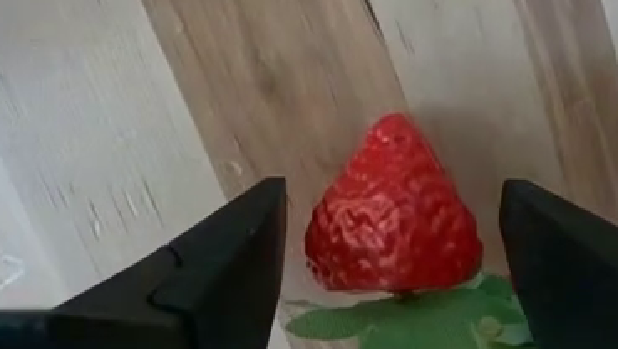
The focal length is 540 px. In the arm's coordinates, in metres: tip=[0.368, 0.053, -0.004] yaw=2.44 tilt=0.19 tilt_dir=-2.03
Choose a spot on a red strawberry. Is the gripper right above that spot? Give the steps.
Red strawberry: at (392, 213)
Spot straight below the gripper: (406, 207)
Error right in the picture ≈ -0.004 m
Error up in the picture ≈ 0.005 m
Picture right, in the arm's axes = (cos(yaw), sin(yaw)) = (cos(2.44), sin(2.44)) = (-0.764, 0.645)
Picture up, in the arm's axes = (-sin(yaw), cos(yaw)) = (-0.645, -0.764)
Move = error right * picture right + error up * picture up = -0.004 * (-0.764, 0.645) + 0.005 * (-0.645, -0.764) = (0.000, -0.006) m
New position = tip + move = (0.368, 0.053) + (0.000, -0.006) = (0.368, 0.047) m
Distance to move = sqrt(0.000^2 + (-0.006)^2) = 0.006 m
Lined up (within 0.02 m)? 0.006 < 0.02, so yes
